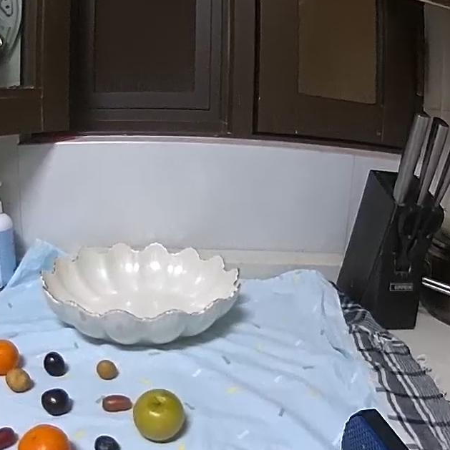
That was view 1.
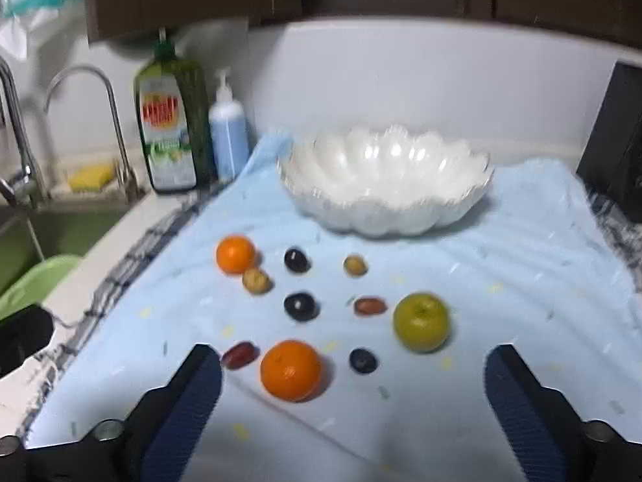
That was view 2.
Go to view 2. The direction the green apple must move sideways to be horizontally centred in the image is left.
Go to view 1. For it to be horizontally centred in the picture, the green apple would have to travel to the right.
